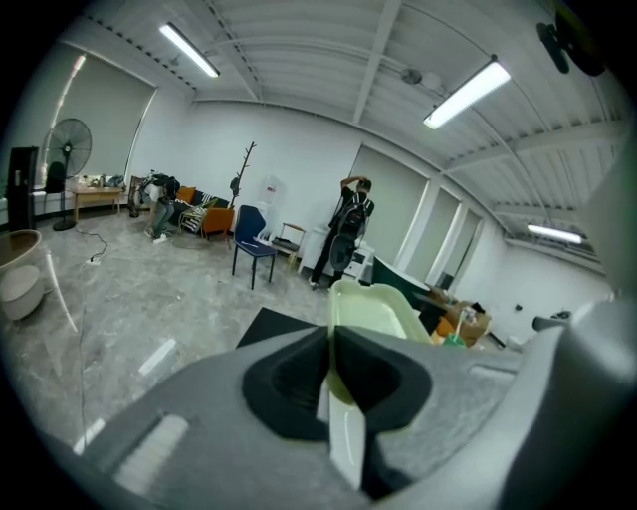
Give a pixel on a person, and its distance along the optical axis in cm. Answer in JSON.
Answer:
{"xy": [349, 233], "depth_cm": 184.1}

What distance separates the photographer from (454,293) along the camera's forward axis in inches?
117.46

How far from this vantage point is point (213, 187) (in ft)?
8.043

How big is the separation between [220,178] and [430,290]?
451.7cm

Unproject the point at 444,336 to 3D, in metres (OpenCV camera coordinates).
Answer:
(1.510, 1.072, 1.476)

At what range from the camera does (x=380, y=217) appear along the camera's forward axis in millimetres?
2747

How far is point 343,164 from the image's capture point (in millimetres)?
2453

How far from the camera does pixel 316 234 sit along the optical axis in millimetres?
2168

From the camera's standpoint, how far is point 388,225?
2778 mm

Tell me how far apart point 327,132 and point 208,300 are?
3.044m

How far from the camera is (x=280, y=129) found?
2247 mm

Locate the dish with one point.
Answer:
(376, 307)

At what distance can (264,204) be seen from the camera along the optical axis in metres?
2.308

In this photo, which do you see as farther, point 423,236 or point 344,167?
point 423,236

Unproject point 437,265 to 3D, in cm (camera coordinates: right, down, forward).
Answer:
(250.3, 29.5, 292.9)

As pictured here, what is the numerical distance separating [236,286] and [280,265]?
927 mm

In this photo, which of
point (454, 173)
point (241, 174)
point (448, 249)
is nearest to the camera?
point (241, 174)

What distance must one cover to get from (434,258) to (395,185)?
183.7cm

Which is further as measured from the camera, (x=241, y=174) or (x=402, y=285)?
(x=402, y=285)
